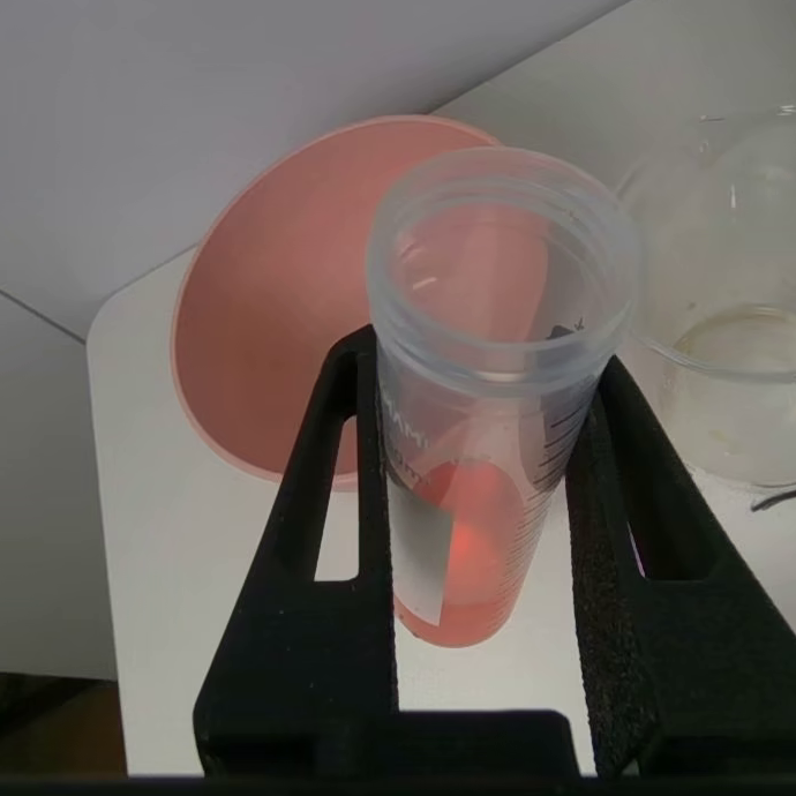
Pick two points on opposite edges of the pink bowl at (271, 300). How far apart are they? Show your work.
Real span ≈ 14.2 cm
Edges: (196, 428), (399, 116)
Span in pixels = √((399 − 196)² + (428 − 116)²) = 372 px
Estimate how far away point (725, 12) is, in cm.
34.6
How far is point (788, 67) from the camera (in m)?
0.322
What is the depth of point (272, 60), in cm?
34.0
